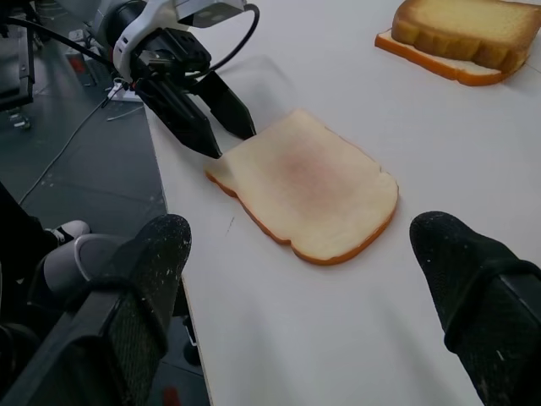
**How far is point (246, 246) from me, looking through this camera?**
It's roughly 23.5 cm from the lens.

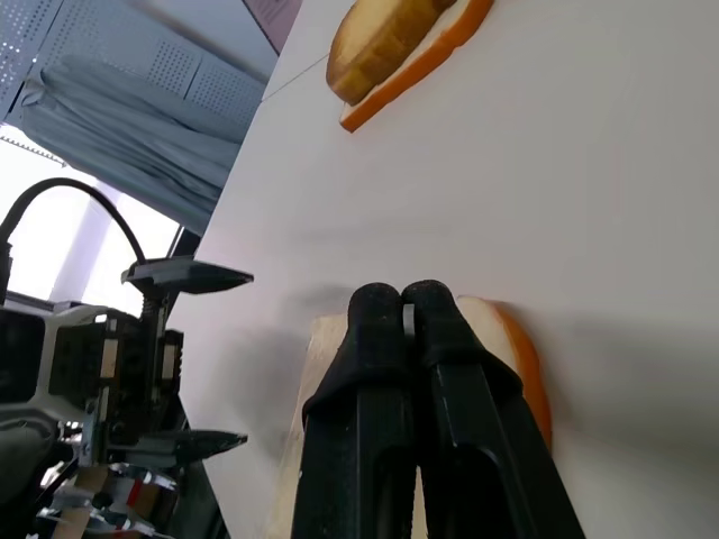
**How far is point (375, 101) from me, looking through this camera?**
It's roughly 29.8 cm from the lens.

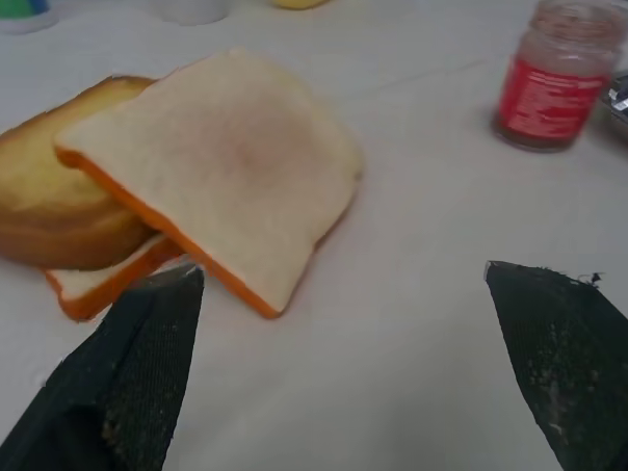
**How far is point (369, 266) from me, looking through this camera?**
It's roughly 19.0 cm from the lens.

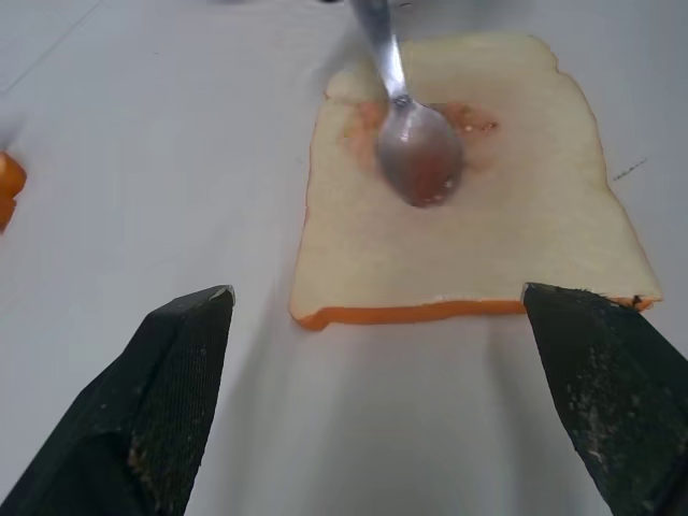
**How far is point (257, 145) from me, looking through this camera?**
It's roughly 19.6 cm from the lens.

